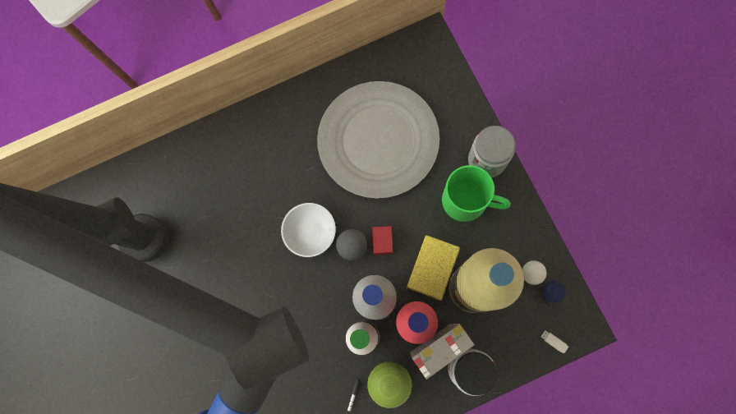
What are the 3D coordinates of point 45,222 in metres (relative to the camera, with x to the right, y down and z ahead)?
(-0.335, 0.016, 0.595)

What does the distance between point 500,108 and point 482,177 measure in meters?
0.959

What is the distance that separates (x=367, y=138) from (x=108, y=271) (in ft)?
2.027

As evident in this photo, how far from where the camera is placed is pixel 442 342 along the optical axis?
2.833 feet

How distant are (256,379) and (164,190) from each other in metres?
0.611

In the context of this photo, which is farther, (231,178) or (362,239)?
(231,178)

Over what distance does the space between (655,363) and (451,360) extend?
1168 mm

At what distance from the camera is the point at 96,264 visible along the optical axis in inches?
23.31

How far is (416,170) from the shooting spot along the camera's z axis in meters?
1.088

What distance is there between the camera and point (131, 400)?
1042mm

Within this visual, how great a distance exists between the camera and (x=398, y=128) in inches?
43.87

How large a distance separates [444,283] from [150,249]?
1.783 feet

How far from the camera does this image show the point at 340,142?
111.3 centimetres

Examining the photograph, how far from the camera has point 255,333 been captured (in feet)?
2.038

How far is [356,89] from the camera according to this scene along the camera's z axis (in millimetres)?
1125

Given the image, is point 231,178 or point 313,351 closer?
point 313,351

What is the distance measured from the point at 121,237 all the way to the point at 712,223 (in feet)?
5.645

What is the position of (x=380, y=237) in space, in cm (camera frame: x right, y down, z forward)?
(2.3, 5.6, 104.6)

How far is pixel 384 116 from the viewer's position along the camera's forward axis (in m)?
1.121

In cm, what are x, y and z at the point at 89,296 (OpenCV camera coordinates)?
(-52.8, 16.9, 108.5)
